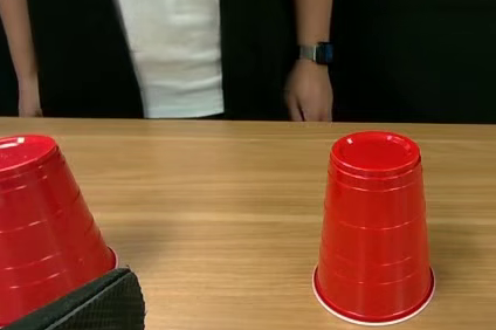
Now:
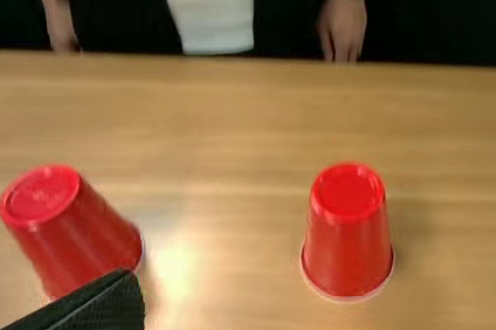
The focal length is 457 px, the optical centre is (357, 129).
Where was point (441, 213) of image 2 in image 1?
[485, 236]
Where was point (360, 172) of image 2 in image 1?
[391, 138]
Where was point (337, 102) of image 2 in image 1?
hidden
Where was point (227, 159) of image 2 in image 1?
[230, 194]
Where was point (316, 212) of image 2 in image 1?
[340, 172]
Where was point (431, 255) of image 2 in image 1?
[480, 275]
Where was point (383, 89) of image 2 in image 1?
hidden
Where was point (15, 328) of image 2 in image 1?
on the gripper
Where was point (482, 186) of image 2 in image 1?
out of view
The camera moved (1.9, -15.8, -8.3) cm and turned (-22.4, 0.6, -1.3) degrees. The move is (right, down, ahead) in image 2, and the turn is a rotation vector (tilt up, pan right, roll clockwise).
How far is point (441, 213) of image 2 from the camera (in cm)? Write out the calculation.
Same point in image 1: (485, 236)
Lens distortion: small
Without the rotation = (485, 236) rotated by (22.4, -0.6, 1.3) degrees = (478, 58)
Parallax in y = 58 - 213 = -155 px
Pixels from centre = 58 - 129 = -71 px
Depth = (focal length * move down - pixels from centre * move ahead) / parallax = (457 * (-15.8) - (-71) * (-8.3)) / (-155) = (-7220.6 - 589.3) / (-155) = -7809.9 / (-155) = 50.4 cm
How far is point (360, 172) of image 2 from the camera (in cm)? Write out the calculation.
Same point in image 1: (391, 138)
Lens distortion: small
Without the rotation = (391, 138) rotated by (22.4, -0.6, 1.3) degrees = (390, -48)
Parallax in y = -48 - 172 = -220 px
Pixels from centre = -48 - 129 = -177 px
Depth = (focal length * move down - pixels from centre * move ahead) / parallax = (457 * (-15.8) - (-177) * (-8.3)) / (-220) = (-7220.6 - 1469.1) / (-220) = -8689.7 / (-220) = 39.5 cm
